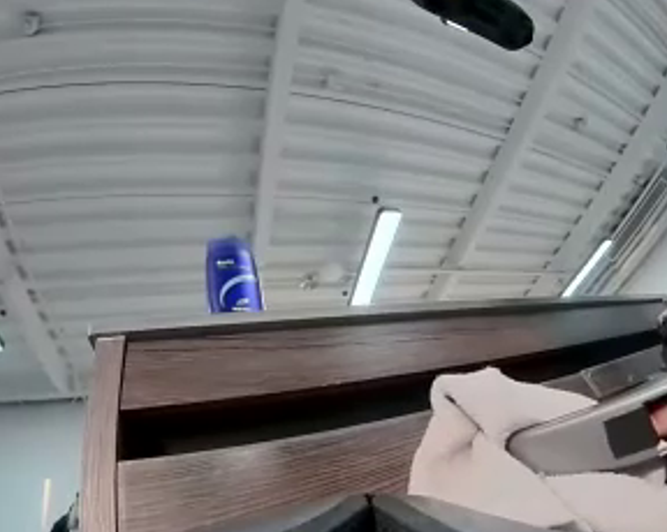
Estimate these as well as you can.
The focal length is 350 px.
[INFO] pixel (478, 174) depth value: 3.057m
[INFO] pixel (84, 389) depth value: 3.107m
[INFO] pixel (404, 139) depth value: 2.666m
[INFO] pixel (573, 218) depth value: 3.803m
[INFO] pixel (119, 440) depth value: 0.166m
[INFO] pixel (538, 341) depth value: 0.298m
